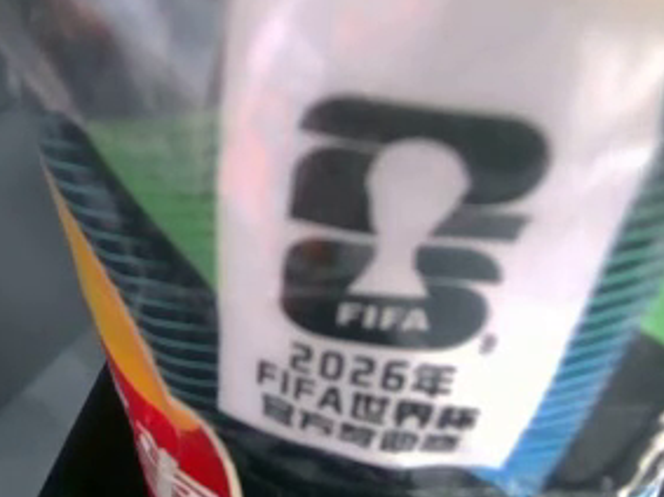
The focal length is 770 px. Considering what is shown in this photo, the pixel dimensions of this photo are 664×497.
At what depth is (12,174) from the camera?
0.44 metres

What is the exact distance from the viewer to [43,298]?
1.248 feet

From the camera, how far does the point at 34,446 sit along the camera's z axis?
1.041 ft

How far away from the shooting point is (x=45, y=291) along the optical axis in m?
0.38
